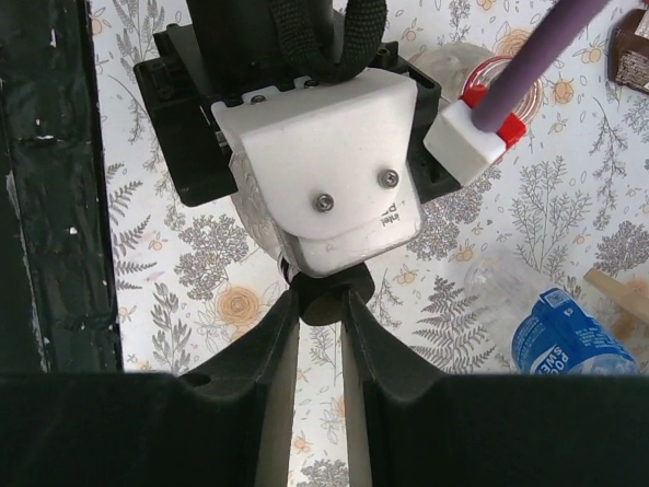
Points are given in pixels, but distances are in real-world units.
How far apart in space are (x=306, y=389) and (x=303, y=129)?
1.237 ft

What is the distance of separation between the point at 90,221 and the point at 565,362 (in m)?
0.378

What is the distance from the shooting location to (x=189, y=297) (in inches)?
15.48

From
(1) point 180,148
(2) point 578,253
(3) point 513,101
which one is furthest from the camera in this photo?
(2) point 578,253

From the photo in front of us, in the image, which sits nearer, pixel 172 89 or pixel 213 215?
pixel 172 89

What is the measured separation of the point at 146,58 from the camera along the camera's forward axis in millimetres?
324

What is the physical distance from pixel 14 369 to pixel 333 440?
323 mm

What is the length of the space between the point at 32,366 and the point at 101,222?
15.9 cm

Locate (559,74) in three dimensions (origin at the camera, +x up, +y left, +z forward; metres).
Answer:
(0.145, -0.202, 0.366)

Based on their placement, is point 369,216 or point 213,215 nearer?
point 369,216

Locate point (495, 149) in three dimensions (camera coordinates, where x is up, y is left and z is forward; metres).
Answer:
(0.023, -0.041, 0.103)

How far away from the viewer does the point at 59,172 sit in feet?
1.138

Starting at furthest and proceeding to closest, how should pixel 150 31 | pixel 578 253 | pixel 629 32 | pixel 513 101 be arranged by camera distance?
pixel 578 253
pixel 629 32
pixel 150 31
pixel 513 101

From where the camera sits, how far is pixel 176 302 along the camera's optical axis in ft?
1.290

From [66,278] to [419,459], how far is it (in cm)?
41.0

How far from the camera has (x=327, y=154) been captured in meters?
0.114

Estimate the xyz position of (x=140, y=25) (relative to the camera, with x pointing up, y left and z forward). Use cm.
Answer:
(16.2, 13.7, 31.6)

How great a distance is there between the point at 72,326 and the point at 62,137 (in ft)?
0.561

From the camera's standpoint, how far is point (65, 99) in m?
0.330

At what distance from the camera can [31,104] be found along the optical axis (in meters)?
0.327

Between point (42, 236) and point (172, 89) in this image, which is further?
point (42, 236)

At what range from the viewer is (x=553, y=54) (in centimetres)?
8.3

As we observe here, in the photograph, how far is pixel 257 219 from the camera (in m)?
0.171
